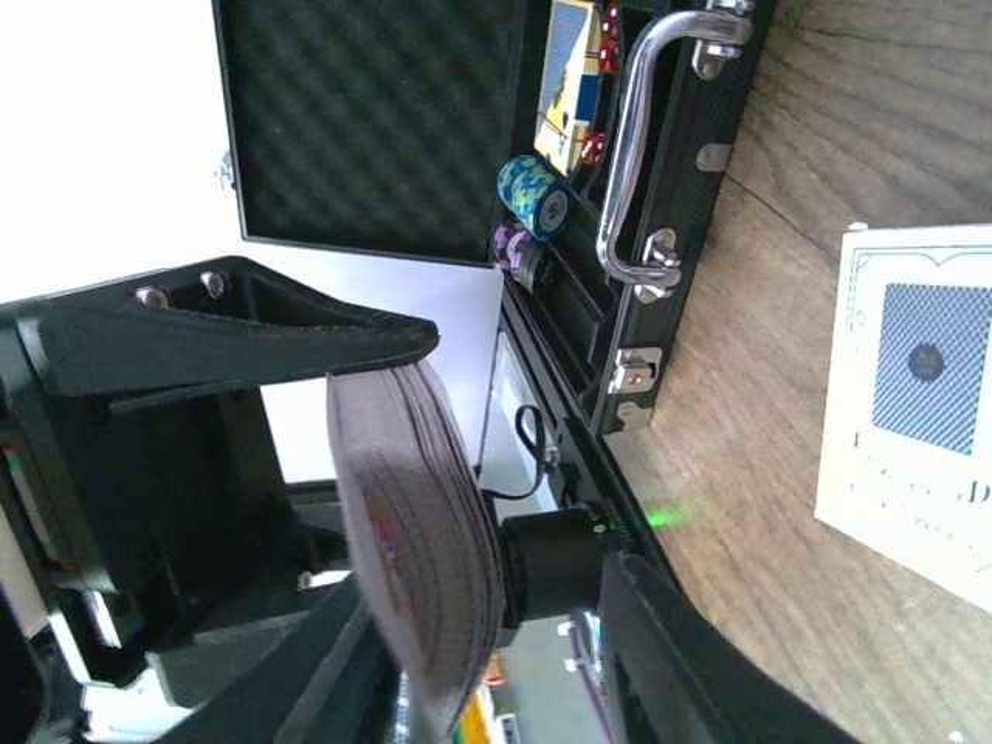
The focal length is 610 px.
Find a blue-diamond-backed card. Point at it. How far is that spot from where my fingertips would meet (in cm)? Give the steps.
Where the fingertips would meet: at (502, 590), depth ~ 9.5 cm
Blue-diamond-backed card: at (907, 422), depth ~ 15.7 cm
Forward = object depth - fingertip depth = 15.7 - 9.5 = 6.2 cm
Right of the fingertips ~ 10.7 cm
Down from the fingertips ~ -2.1 cm
Distance = sqrt(forward**2 + right**2 + down**2) = sqrt(6.2**2 + 10.7**2 + (-2.1)**2) = 12.5 cm
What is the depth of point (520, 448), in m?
0.572
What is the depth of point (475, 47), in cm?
41.2
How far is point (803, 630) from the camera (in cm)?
22.5
